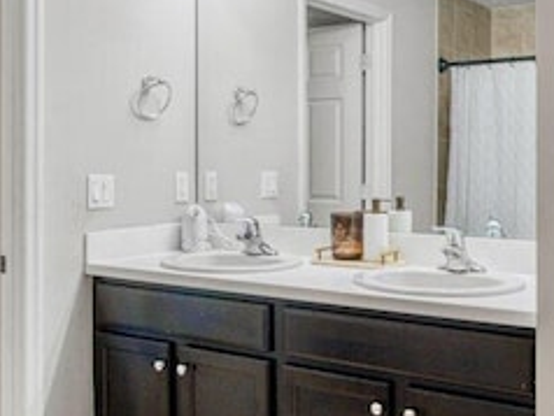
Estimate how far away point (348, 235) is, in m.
2.900
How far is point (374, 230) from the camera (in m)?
2.814
